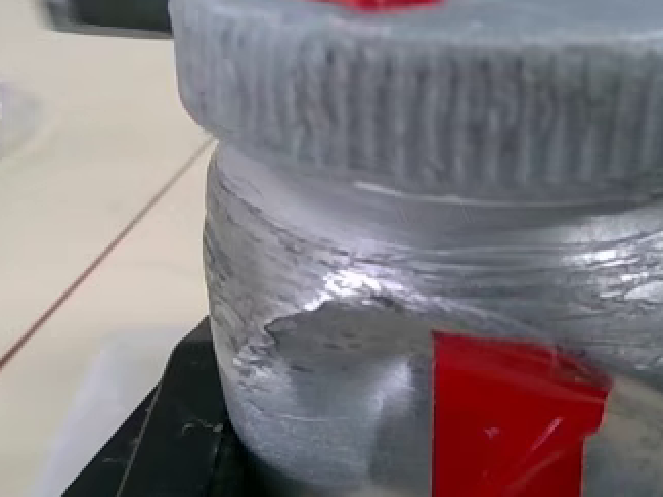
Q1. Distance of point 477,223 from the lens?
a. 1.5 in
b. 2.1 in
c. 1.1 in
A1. b

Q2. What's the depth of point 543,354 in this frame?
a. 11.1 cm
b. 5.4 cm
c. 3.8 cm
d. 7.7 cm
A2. b

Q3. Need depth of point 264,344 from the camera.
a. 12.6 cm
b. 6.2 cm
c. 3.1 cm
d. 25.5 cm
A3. b

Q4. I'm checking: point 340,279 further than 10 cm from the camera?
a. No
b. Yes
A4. a

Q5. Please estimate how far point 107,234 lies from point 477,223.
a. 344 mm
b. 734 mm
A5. a

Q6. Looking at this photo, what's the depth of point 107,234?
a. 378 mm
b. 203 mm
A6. a

